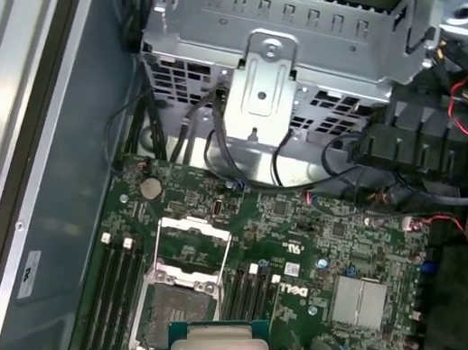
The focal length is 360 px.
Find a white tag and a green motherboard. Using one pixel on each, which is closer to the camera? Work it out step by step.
White tag: pixel (30, 272), depth: about 22.7 cm
Green motherboard: pixel (192, 248), depth: about 33.7 cm
Compare the depths: 22.7 < 33.7
Closer to the camera: white tag
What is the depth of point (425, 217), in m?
0.335
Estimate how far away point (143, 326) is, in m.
0.328
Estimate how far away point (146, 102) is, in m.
0.355
